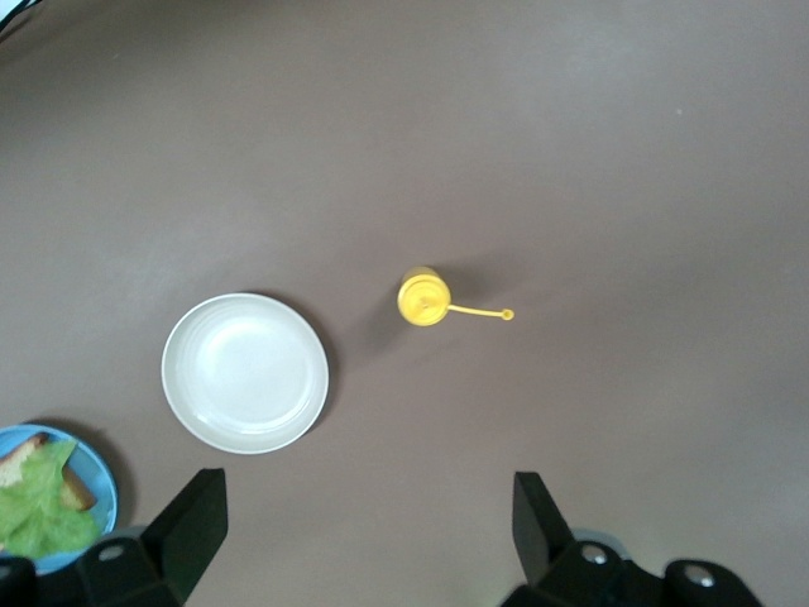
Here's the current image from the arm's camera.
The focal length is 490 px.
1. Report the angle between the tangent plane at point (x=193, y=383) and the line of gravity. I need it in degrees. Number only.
73
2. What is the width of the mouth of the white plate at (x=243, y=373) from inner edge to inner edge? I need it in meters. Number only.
0.184
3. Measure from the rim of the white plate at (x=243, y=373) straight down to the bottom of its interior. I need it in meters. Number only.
0.017
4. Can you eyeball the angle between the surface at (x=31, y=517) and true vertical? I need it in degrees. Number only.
84
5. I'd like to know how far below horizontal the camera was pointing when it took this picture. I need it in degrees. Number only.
81
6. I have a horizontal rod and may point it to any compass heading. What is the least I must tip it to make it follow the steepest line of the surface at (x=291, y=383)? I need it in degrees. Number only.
4
